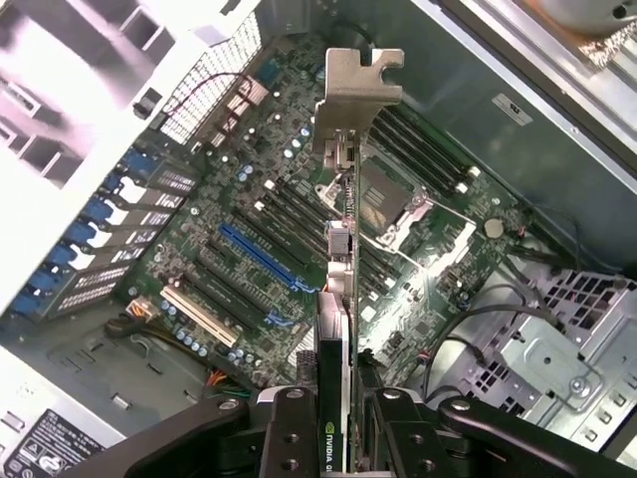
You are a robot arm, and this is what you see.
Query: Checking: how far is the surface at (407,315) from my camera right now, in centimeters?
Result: 39.3cm.
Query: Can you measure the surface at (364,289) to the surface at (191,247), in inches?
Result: 6.9in.
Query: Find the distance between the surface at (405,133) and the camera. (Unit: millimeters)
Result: 383mm.
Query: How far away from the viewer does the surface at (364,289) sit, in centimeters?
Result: 38.5cm.
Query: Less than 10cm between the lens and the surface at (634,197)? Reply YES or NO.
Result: NO.
